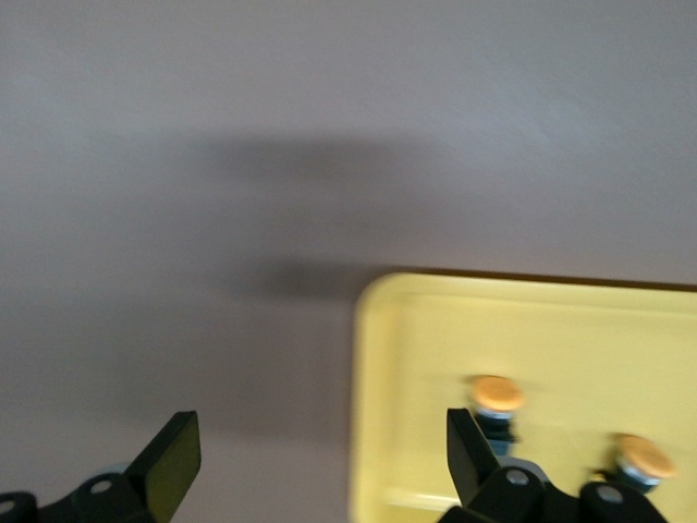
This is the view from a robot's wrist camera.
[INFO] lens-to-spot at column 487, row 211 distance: 31.4 cm
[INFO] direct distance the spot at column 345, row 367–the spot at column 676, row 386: 26.7 cm
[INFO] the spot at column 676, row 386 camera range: 33.4 cm
